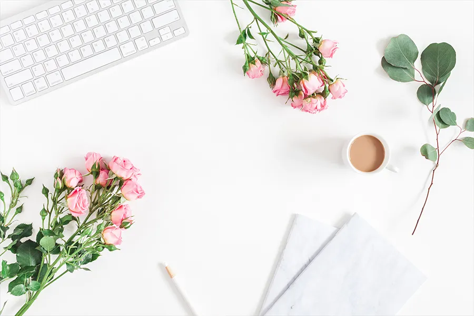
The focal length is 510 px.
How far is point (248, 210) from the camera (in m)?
0.81
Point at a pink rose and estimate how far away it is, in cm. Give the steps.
Position in the image: (123, 168)
Opposite edges: (110, 161), (139, 175)
Size in pixels = sqrt((139 - 110)^2 + (175 - 161)^2) = 32 px
Actual size: about 4.6 cm
Distance = focal length * actual size / size in pixels = 510 * 4.6 / 32 = 73.3 cm
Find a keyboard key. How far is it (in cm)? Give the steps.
Position in the image: (91, 63)
Opposite edges: (62, 75), (119, 52)
Size in pixels = sqrt((119 - 62)^2 + (75 - 52)^2) = 61 px
Actual size: about 9.1 cm
Distance = focal length * actual size / size in pixels = 510 * 9.1 / 61 = 76.1 cm
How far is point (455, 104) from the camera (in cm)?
82.4
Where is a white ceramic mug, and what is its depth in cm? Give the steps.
Position in the image: (385, 160)
Opposite edges: (343, 148), (398, 169)
Size in pixels = sqrt((398 - 343)^2 + (169 - 148)^2) = 59 px
Actual size: about 9.1 cm
Distance = focal length * actual size / size in pixels = 510 * 9.1 / 59 = 78.7 cm
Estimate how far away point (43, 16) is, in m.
0.76
